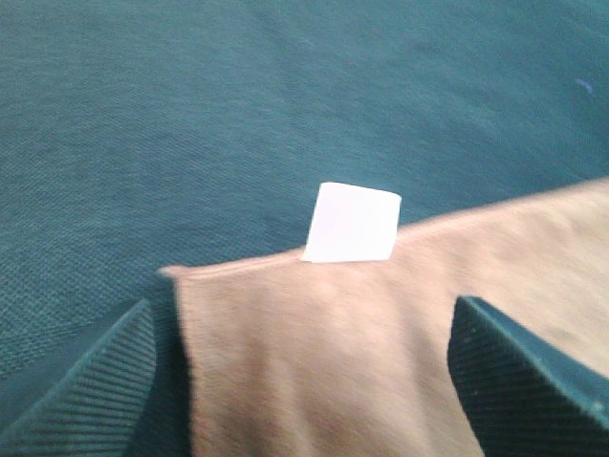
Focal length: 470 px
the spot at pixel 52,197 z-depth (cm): 20.5
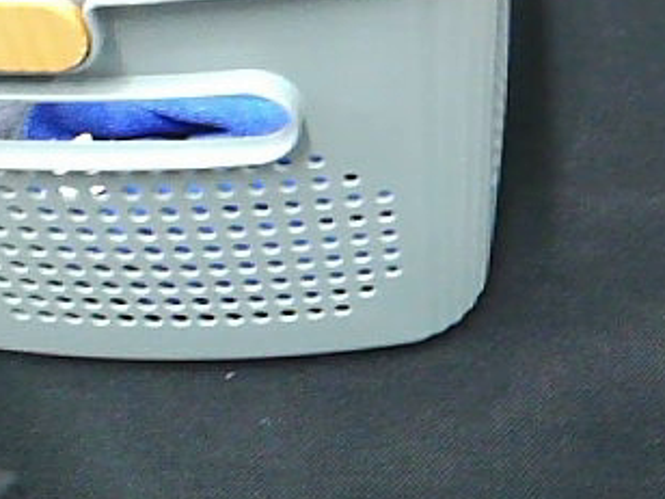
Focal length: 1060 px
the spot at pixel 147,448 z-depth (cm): 41.5
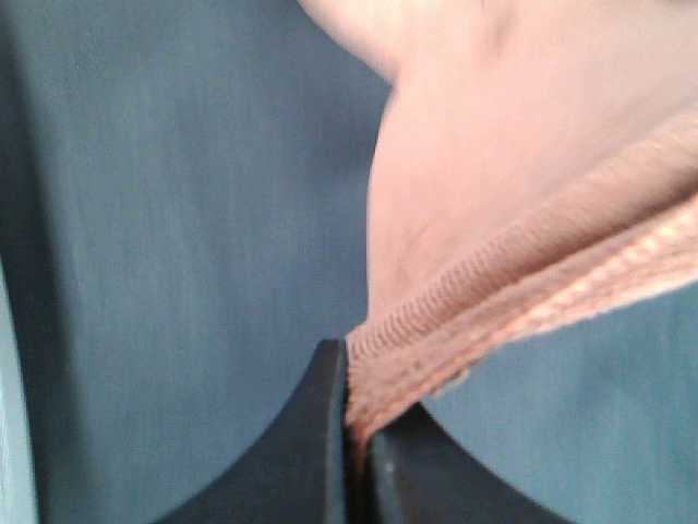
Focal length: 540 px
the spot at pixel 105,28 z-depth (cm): 34.3
